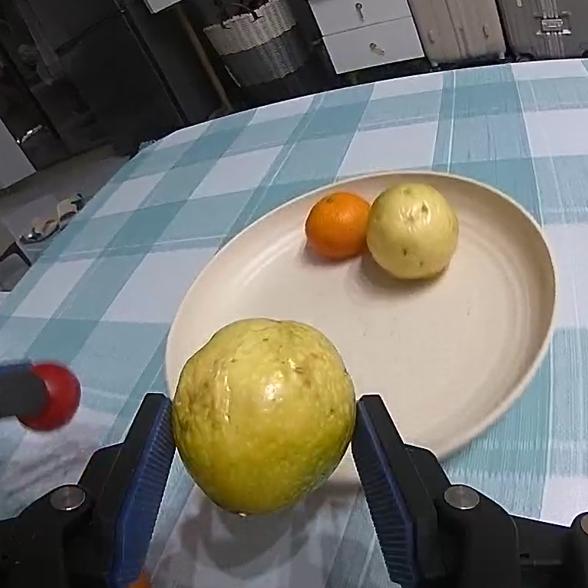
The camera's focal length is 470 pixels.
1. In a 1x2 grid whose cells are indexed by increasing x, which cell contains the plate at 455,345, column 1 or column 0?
column 1
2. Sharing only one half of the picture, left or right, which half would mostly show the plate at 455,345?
right
